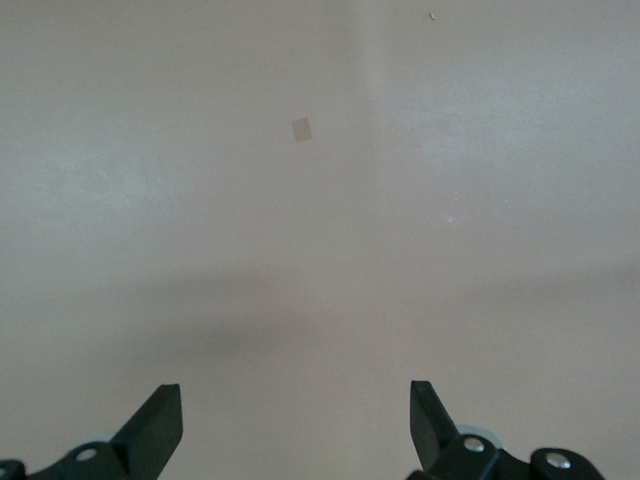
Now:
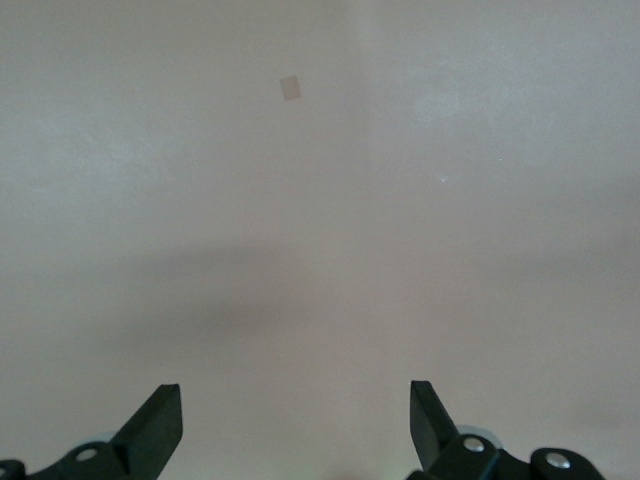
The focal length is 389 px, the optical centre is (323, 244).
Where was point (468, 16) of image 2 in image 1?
[473, 66]
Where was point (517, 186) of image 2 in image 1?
[523, 227]
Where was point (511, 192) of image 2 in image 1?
[517, 233]
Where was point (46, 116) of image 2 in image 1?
[64, 153]
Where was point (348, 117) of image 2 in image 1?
[357, 158]
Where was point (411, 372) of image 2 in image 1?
hidden
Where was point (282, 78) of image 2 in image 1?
[294, 120]
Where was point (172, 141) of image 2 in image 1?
[185, 178]
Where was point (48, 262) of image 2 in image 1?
[56, 295]
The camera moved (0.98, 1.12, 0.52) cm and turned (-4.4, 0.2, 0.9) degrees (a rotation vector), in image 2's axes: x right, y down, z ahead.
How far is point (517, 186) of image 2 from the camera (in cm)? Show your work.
In image 1: (523, 227)
Lens distortion: small
Corrected for the turn = (523, 227) rotated by (4.4, -0.2, -0.9) degrees = (522, 194)
Parallax in y = 194 - 186 = 8 px, too small to triangulate
Depth by eye ≈ 53.7 cm
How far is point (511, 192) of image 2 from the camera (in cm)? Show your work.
In image 1: (517, 233)
Lens distortion: small
Corrected for the turn = (517, 233) rotated by (4.4, -0.2, -0.9) degrees = (516, 200)
Parallax in y = 200 - 192 = 8 px, too small to triangulate
Depth by eye ≈ 53.9 cm
